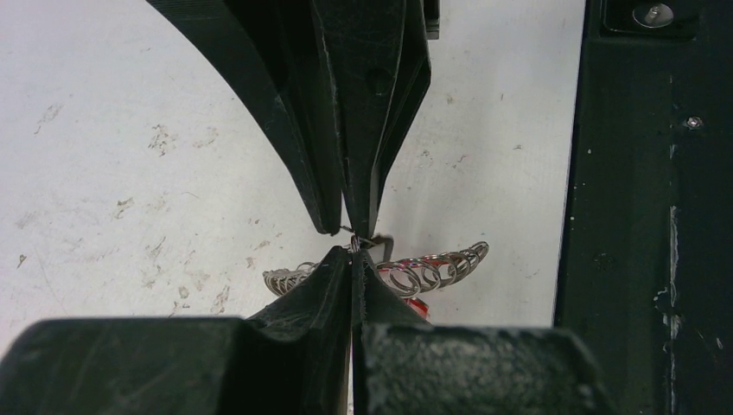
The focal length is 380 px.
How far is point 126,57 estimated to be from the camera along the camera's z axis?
0.400 metres

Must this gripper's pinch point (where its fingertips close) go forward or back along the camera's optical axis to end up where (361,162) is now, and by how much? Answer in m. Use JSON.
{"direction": "back", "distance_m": 0.023}

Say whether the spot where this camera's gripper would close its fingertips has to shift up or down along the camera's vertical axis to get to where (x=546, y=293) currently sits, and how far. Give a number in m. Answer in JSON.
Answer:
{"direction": "down", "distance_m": 0.037}

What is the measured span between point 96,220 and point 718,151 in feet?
1.609

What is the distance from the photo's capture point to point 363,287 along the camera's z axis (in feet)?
0.324

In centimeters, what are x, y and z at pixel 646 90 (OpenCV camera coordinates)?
(22.2, -9.6, 29.0)

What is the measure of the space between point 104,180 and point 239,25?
1.048ft

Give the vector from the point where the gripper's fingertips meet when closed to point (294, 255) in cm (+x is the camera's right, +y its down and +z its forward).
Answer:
(-4.8, 1.6, 13.3)

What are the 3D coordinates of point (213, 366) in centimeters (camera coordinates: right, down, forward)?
(-1.3, 1.3, 3.2)

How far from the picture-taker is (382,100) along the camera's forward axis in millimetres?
109

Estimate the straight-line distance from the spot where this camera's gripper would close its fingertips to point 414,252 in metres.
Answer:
0.128

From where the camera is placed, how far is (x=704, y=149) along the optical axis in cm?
26.4

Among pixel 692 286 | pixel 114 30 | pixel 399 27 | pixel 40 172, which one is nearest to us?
pixel 399 27

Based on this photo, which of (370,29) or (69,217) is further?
(69,217)

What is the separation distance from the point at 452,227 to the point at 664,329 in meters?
0.142

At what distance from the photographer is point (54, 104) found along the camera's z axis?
0.389 m

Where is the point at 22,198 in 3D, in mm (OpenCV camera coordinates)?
(-318, -13, 345)

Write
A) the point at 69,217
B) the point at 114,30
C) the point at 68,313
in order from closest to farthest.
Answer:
the point at 68,313 < the point at 69,217 < the point at 114,30

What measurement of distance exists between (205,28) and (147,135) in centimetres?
30.4

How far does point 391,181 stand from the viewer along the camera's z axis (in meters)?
0.294

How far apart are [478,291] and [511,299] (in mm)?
21

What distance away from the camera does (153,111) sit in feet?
1.188

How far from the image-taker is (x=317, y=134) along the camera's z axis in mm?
141

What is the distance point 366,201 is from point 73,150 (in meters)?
0.364

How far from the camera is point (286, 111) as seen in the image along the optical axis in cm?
12.1

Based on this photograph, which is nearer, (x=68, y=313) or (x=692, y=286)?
(x=692, y=286)

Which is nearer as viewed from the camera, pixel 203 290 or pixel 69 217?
pixel 203 290
